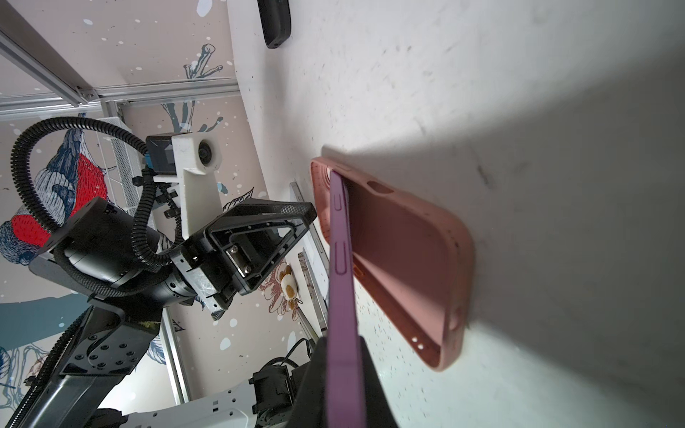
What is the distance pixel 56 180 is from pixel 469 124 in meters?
1.000

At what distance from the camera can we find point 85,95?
0.650m

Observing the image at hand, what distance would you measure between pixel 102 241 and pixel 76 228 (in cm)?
1.8

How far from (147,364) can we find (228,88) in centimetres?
81.0

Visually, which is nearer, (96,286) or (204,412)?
(96,286)

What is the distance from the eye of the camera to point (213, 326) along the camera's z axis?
2.416ft

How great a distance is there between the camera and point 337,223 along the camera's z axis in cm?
10.8

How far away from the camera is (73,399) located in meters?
0.241

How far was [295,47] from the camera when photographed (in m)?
0.198

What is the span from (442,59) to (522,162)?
37 millimetres

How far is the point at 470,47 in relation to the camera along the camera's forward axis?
0.065m

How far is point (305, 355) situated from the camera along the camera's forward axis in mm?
627

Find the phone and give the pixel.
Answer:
[343,289]

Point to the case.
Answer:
[407,259]

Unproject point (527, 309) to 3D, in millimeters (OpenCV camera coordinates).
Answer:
(56, 28, 72)

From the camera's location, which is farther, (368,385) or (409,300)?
(409,300)

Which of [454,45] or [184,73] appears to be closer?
[454,45]

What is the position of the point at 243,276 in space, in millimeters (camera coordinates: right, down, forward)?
(-86, 54, 211)

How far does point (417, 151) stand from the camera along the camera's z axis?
93mm
